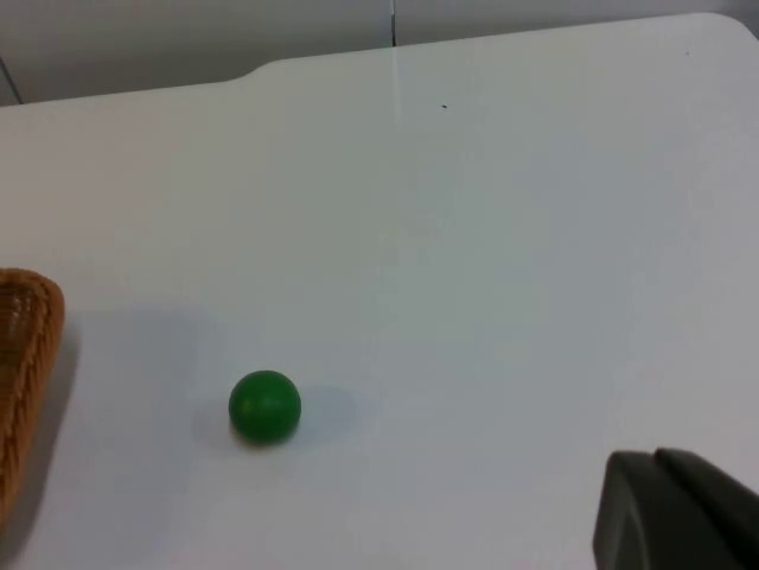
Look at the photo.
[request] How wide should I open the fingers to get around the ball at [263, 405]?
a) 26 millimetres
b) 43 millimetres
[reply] b) 43 millimetres
